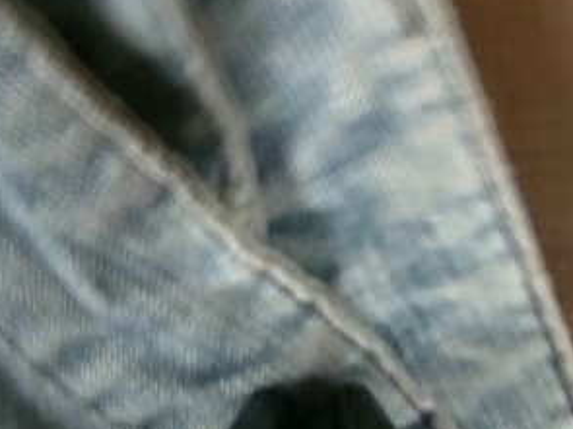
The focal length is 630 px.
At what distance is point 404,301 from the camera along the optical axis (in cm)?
11.3

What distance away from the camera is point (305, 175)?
11.1 centimetres

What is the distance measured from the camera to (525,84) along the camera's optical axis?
98 mm

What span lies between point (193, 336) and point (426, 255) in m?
0.047

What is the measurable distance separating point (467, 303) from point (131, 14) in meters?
0.076

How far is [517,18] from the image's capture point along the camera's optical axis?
9.5 centimetres

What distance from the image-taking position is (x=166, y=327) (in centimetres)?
12.4

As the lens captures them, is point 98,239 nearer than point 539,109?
No

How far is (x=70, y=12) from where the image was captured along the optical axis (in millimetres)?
110

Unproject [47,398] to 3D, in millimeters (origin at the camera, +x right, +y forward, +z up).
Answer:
(-51, 139, -39)

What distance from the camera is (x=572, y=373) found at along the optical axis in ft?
0.359

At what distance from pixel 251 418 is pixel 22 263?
69 millimetres

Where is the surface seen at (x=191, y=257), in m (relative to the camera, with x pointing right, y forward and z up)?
(-0.017, 0.118, -0.008)

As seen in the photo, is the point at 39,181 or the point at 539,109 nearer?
the point at 539,109

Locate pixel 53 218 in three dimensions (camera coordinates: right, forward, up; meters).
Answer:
(-0.044, 0.122, -0.001)

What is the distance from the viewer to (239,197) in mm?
114

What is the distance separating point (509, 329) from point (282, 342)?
0.041 m

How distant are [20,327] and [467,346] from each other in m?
0.090

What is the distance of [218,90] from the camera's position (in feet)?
0.357

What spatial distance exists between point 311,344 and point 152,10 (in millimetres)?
65
